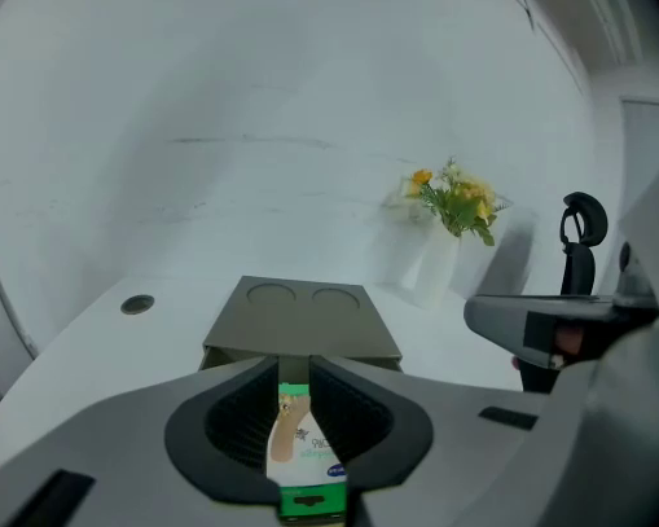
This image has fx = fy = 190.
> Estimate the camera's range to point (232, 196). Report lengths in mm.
About 334 millimetres.
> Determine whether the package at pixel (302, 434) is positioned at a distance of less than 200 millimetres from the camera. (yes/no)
Yes.
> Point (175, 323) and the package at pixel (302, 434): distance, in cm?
About 25.7 centimetres.
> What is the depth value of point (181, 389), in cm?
About 5.7 centimetres.
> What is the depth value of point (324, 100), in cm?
About 31.5 centimetres.
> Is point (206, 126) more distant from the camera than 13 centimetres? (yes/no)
Yes.
